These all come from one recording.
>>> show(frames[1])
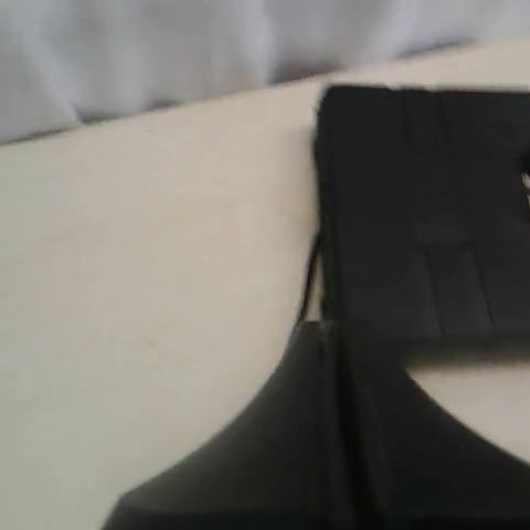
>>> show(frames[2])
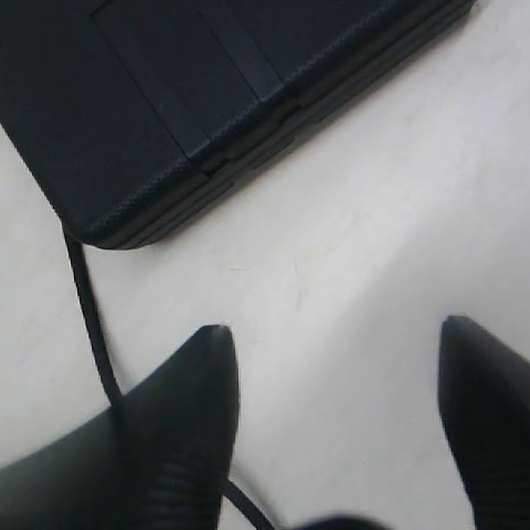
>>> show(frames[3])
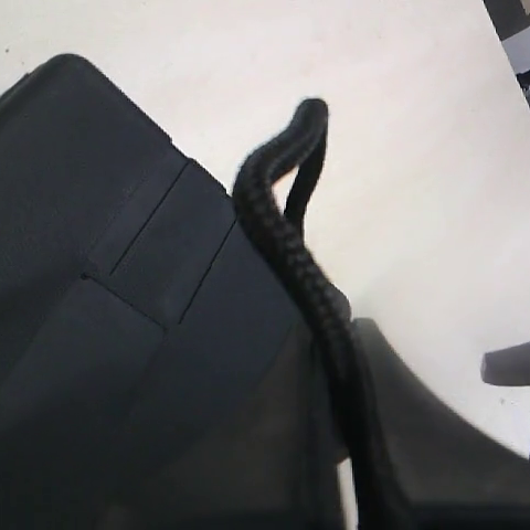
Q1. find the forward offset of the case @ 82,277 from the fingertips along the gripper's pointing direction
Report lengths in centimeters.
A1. 10.5 centimetres

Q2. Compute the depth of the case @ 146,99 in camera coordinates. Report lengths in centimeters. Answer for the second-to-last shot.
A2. 22.1 centimetres

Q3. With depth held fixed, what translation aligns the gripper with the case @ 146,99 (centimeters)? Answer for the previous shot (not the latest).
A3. 7.7 centimetres left, 4.7 centimetres up

